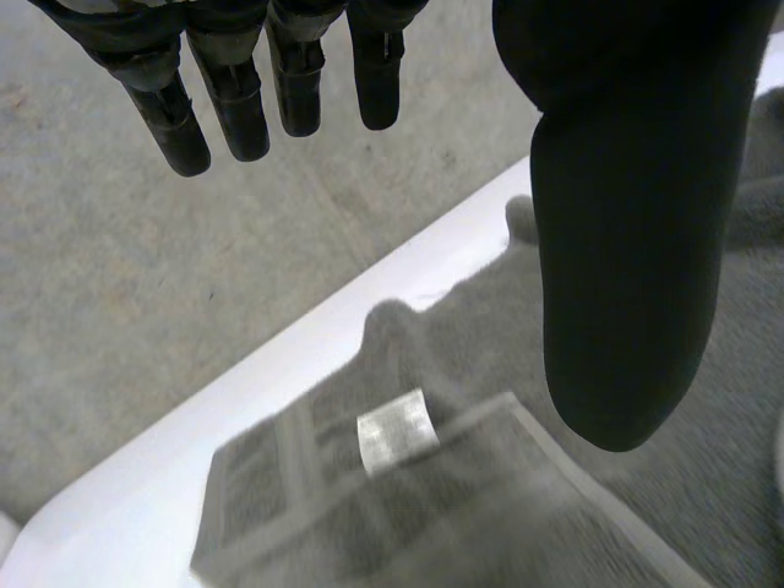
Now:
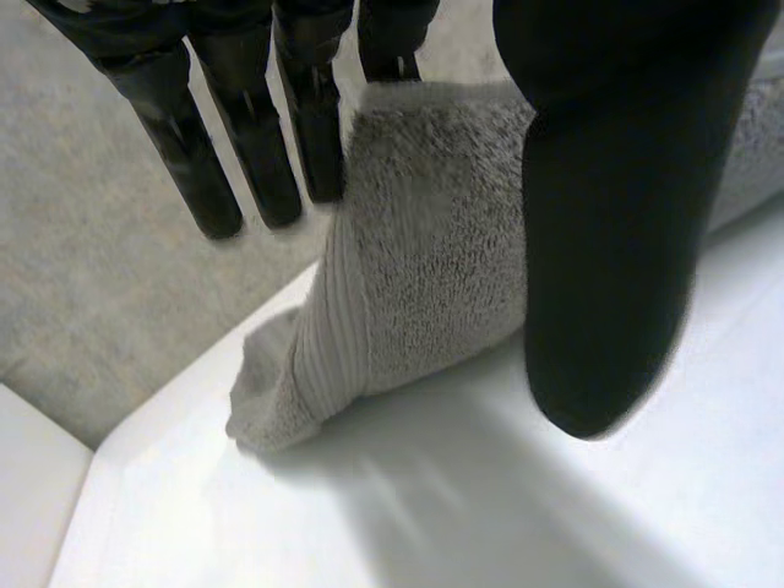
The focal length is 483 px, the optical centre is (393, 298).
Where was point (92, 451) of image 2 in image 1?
[20, 525]
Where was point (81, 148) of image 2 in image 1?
[43, 225]
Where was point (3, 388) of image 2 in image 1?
out of view
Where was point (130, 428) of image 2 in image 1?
[62, 505]
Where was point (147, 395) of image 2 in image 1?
[86, 468]
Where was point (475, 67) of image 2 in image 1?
[437, 162]
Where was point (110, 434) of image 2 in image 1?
[42, 508]
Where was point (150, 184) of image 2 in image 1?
[109, 261]
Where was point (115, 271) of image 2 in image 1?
[65, 343]
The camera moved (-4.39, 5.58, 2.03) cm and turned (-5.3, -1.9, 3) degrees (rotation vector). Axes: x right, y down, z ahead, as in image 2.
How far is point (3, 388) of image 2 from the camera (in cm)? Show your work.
In image 1: out of view, so can't triangulate
Depth by eye ≈ 55.8 cm
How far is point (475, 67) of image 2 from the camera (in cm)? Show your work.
In image 1: (437, 162)
Lens distortion: small
Without the rotation = (437, 162) rotated by (5.3, 1.9, -3) degrees = (446, 109)
Shift in y = 109 - 67 = 42 px
Pixels from centre = 109 - 298 = -189 px
Depth = (focal length · move down - pixels from centre · move ahead) / shift = (483 · 5.58 - (-189) · 2.03) / 42 = (2695.14 - (-383.67)) / 42 = 3078.81 / 42 = 73.3 cm
